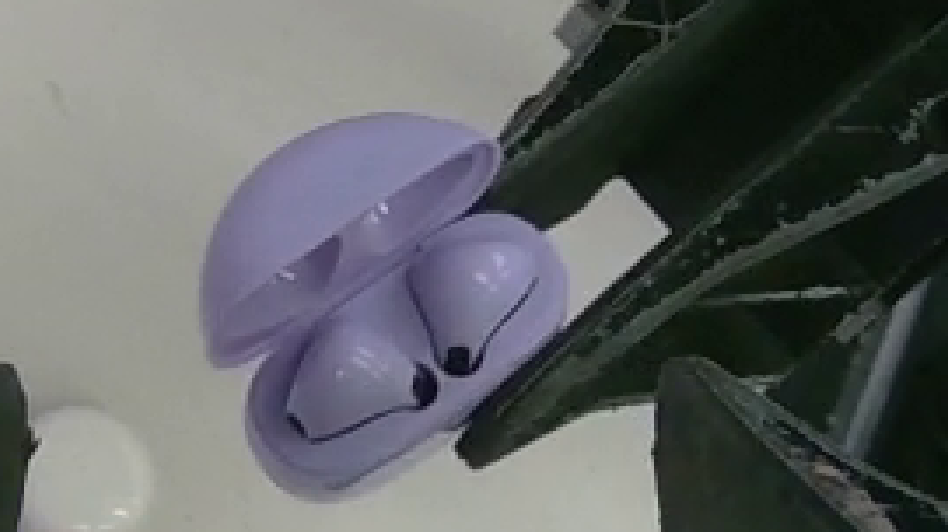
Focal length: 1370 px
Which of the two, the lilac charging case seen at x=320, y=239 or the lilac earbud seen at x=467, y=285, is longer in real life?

lilac charging case

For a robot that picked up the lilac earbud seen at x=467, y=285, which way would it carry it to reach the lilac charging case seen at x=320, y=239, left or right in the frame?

left

